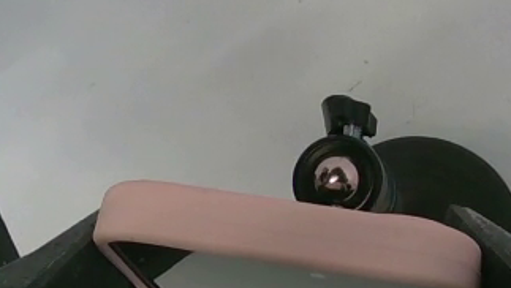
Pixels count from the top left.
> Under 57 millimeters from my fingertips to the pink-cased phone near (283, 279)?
yes
